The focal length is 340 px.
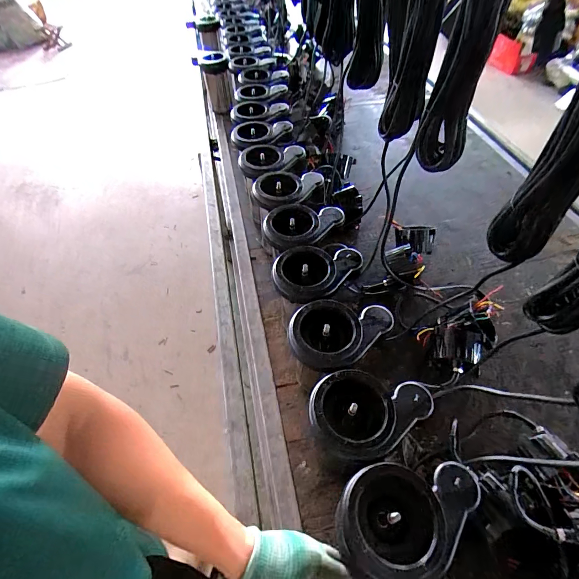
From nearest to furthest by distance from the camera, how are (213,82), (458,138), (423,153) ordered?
(458,138)
(423,153)
(213,82)

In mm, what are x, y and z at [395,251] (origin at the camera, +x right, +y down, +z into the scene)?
(243, -87, 776)

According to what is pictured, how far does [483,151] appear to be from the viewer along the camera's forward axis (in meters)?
1.286

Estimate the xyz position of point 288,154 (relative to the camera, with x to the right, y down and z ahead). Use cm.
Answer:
(-0.4, -34.6, 87.2)

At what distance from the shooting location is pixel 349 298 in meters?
0.798

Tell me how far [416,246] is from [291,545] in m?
0.679

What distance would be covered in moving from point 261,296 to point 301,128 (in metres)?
0.764

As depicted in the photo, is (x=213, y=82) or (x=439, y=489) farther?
(x=213, y=82)

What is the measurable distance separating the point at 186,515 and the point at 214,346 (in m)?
1.242

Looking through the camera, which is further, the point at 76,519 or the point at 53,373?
the point at 53,373

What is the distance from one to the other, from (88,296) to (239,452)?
66.42 inches

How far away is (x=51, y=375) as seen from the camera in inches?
12.16

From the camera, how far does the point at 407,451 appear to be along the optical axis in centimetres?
58.2

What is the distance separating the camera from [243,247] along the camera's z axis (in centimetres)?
90.1

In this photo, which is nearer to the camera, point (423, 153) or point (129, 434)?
point (129, 434)

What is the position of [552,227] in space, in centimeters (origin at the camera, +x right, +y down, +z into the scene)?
(28.9, -6.8, 37.1)

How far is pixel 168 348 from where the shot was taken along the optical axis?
62.86 inches

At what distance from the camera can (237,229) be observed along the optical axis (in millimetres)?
957

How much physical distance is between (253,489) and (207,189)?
808mm

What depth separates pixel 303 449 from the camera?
23.26 inches

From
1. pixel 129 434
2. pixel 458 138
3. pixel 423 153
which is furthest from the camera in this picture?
pixel 423 153

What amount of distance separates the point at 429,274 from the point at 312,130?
0.702 meters

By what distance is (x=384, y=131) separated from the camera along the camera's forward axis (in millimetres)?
626
